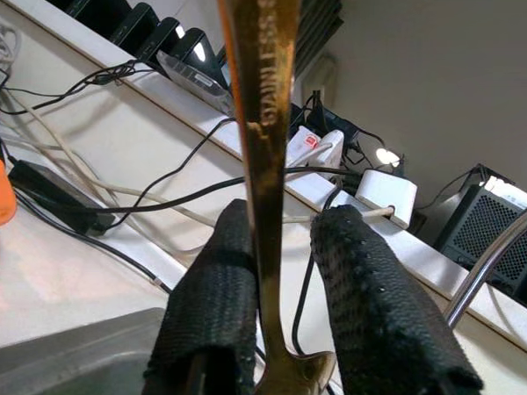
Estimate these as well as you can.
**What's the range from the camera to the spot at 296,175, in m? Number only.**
0.460

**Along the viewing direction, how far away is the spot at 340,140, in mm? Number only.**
481

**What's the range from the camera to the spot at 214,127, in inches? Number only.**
19.3

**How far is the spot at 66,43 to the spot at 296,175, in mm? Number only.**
448

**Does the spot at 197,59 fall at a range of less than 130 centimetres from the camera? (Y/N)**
Y

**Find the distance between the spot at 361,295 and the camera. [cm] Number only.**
6.3

